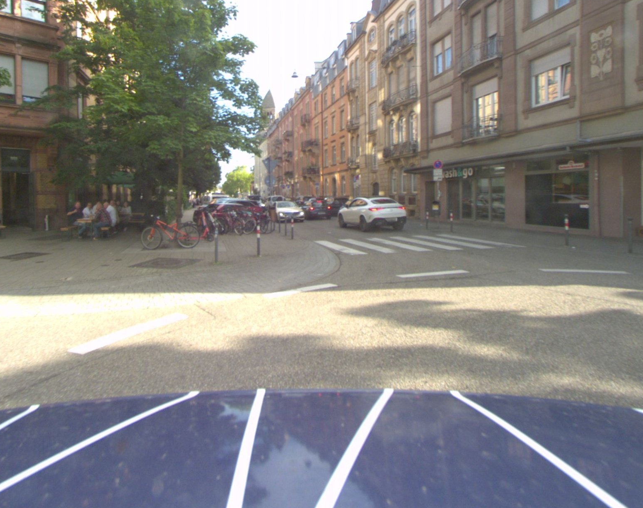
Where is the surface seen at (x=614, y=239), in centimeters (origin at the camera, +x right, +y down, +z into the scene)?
(931, -61, 1404)

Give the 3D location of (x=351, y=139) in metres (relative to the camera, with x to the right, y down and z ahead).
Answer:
(2.64, -11.01, 36.01)

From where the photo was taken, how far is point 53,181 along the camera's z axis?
44.2 feet

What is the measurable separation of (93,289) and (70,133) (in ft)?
35.2

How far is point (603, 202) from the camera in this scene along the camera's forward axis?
14241 mm

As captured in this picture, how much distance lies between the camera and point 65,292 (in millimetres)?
6469

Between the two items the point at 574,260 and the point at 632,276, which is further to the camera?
the point at 574,260

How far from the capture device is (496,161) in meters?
17.6

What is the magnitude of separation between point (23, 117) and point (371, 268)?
48.6 feet

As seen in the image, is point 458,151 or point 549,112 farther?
point 458,151

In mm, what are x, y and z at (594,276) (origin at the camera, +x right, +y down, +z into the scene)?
(5390, 355, 8761)

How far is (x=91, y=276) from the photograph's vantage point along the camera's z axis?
7.67 metres

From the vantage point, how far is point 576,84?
1456 centimetres

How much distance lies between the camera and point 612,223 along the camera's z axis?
46.2 feet

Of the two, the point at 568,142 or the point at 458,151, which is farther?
the point at 458,151

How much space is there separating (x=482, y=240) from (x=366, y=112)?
20.8 meters

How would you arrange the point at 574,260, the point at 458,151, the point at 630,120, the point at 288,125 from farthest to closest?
the point at 288,125
the point at 458,151
the point at 630,120
the point at 574,260

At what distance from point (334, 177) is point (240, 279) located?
1386 inches

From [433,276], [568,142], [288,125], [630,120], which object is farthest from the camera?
[288,125]

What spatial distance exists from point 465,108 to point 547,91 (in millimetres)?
4708

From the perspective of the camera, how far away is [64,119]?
13949mm

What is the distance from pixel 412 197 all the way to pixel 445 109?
618 centimetres

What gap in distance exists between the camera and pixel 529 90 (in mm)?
16571
